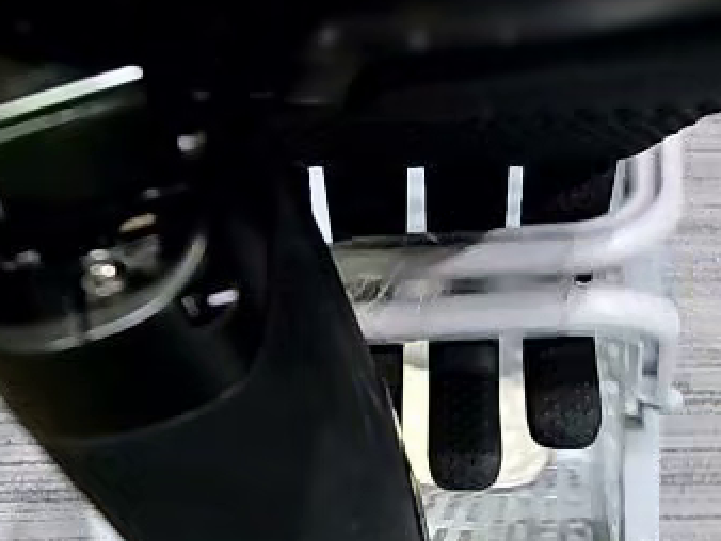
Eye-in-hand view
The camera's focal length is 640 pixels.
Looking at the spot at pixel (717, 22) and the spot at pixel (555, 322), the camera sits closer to the spot at pixel (717, 22).
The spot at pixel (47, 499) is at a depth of 56.1 cm.
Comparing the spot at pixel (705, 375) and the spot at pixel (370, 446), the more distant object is the spot at pixel (705, 375).
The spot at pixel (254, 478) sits 5.4 cm from the camera.
